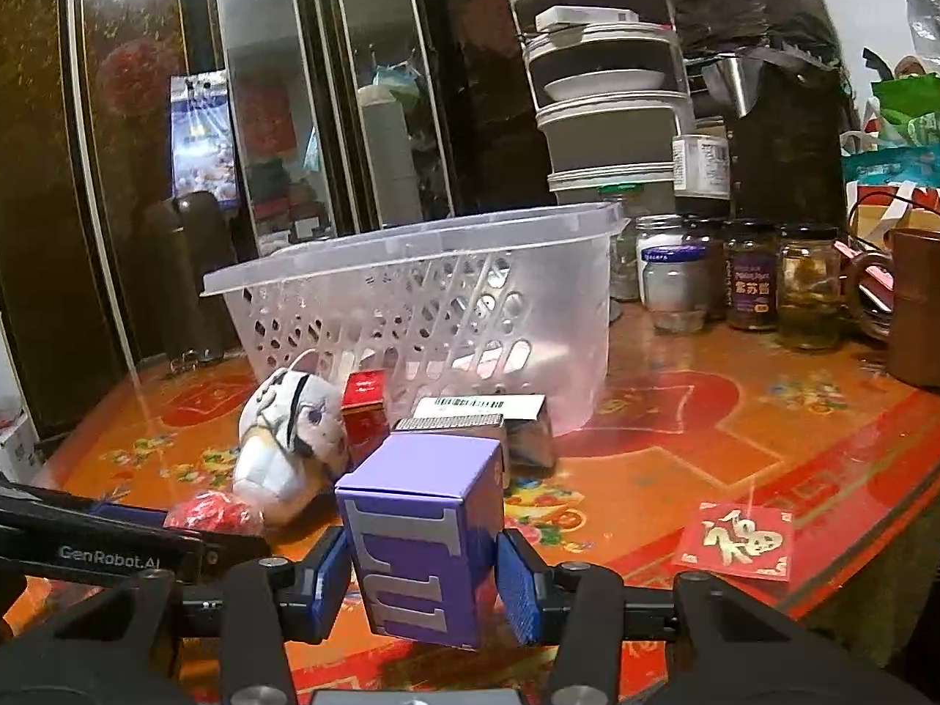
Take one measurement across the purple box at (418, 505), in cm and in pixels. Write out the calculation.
True span ≈ 5.6 cm
Edge pixels: (406, 637), (426, 433)
Span in the image = √((426 − 406)² + (637 − 433)²) = 205 px
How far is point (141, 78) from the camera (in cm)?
101.6
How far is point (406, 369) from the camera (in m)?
0.33
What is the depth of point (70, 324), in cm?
113.6
